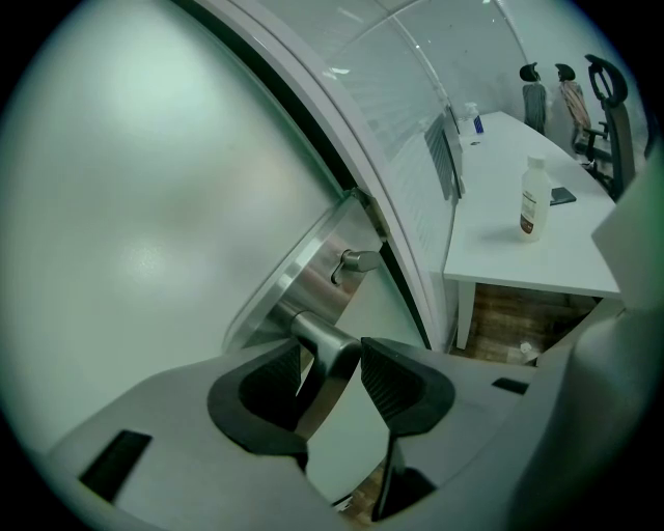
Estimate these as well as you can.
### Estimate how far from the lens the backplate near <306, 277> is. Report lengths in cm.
About 11 cm

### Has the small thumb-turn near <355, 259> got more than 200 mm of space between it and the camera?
No

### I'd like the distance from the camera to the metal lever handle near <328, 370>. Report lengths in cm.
About 8 cm

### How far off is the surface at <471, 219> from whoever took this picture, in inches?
About 14 in

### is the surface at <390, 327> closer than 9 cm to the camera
No

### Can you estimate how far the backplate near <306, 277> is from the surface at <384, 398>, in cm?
About 9 cm

